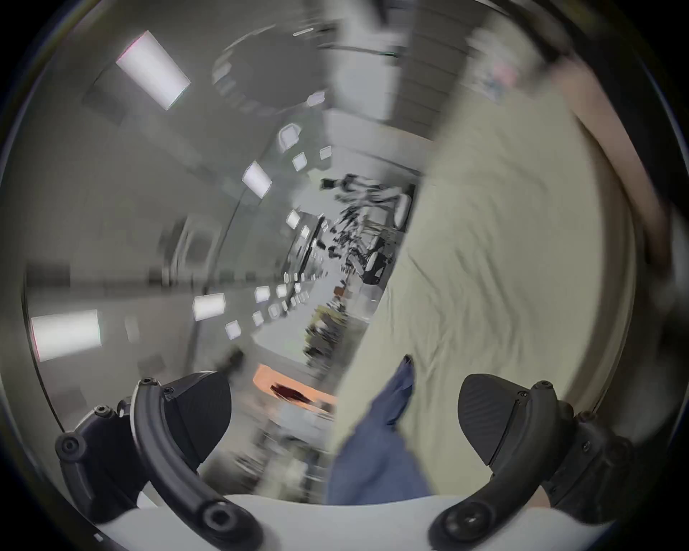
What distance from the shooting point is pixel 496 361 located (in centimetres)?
22.8

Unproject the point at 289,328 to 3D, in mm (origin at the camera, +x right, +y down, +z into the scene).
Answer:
(-2513, 2369, 8915)

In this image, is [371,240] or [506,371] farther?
[371,240]

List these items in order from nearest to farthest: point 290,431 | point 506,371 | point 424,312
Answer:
point 506,371 → point 424,312 → point 290,431

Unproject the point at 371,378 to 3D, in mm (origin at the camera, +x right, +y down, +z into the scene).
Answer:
(112, 419, 766)

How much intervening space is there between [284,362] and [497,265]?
805.3cm

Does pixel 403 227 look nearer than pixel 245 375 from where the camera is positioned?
Yes

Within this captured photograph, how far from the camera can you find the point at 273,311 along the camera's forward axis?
8875 millimetres

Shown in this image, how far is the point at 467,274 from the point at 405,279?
0.49m

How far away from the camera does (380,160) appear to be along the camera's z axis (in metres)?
3.52

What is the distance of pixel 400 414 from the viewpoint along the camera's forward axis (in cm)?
41.6

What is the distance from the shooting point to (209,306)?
419.4 cm

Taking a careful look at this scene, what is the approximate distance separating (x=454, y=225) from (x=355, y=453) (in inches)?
31.21

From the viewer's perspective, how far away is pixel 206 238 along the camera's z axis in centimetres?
315.7

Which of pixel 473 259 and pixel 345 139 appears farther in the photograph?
pixel 345 139

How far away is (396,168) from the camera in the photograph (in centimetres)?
360.7

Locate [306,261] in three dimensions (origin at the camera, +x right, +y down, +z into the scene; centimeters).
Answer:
(-164.2, -64.8, 866.3)

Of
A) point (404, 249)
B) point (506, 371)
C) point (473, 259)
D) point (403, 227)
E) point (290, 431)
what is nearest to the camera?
point (506, 371)

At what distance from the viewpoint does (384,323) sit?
944 millimetres

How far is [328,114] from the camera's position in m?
2.54

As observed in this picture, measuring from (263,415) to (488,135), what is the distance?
877.1 centimetres

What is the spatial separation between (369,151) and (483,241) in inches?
146.25

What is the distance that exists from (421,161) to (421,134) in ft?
7.40
